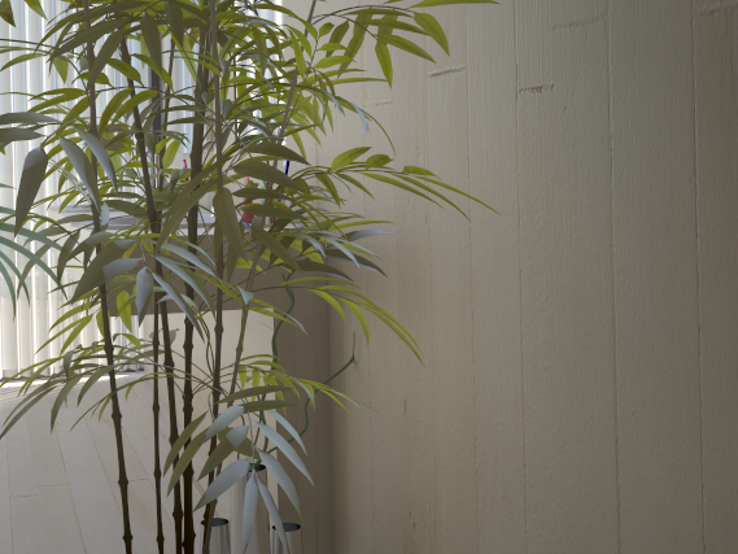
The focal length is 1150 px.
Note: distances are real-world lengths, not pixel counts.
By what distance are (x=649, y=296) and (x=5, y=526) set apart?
7.05ft

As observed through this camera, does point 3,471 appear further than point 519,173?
Yes

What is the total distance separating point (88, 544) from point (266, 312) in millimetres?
1749

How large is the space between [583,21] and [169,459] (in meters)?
0.78

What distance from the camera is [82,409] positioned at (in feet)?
14.5

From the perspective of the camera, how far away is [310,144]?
2798mm

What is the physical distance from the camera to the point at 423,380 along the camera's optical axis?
2157 millimetres

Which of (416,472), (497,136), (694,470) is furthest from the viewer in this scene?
(416,472)

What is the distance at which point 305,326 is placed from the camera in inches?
107

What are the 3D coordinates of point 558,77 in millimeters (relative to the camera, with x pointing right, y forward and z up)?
(261, 1593, 277)

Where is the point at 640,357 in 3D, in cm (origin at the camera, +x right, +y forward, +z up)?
(33, 145, -10)

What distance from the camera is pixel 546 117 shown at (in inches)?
64.3

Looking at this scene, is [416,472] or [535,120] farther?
[416,472]

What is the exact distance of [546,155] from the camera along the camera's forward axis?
1.64m

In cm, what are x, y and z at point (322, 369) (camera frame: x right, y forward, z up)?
(-11, 273, -21)

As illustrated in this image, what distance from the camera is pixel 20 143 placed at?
483 cm

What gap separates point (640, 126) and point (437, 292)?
72 cm

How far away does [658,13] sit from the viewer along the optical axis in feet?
4.45

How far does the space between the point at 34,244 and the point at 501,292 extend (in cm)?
353

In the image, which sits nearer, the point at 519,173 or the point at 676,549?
the point at 676,549

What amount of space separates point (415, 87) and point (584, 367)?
2.40ft

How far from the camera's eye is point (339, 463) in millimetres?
2705

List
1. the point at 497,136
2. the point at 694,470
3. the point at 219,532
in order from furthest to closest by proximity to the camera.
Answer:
the point at 219,532 → the point at 497,136 → the point at 694,470
